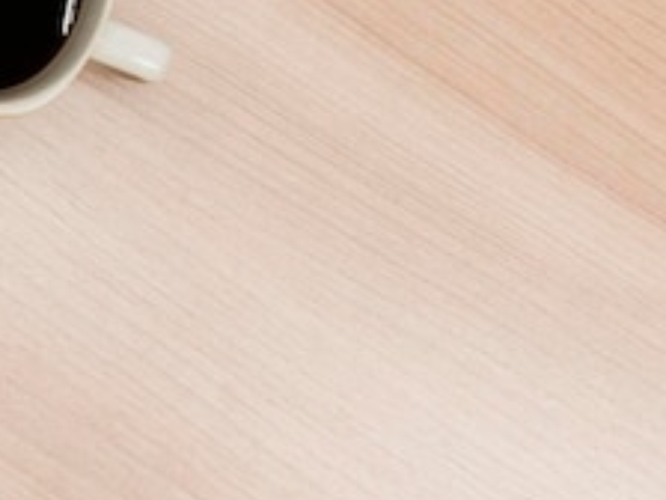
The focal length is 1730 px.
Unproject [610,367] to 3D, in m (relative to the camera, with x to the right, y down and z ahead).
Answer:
(0.12, 0.05, 0.75)

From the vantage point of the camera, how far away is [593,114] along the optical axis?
75 cm

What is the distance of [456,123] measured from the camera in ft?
2.45

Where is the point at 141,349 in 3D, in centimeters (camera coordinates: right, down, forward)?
(-8, 4, 73)

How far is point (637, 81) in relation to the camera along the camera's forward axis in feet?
2.48

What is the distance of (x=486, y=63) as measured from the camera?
0.75m

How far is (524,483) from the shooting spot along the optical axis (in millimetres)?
754

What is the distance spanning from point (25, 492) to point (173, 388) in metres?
0.08

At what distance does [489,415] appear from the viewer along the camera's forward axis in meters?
0.75

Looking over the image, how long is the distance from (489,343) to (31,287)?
0.20 meters

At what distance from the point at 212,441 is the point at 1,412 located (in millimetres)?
90

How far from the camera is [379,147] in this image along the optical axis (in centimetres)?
74

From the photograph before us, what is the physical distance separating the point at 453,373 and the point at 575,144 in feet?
0.37

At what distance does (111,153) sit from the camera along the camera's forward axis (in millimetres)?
733

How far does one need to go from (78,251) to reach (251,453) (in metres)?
0.11

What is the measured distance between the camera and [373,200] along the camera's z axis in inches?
29.3

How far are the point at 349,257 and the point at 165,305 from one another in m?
0.08

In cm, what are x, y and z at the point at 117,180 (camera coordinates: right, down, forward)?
(-9, -3, 73)
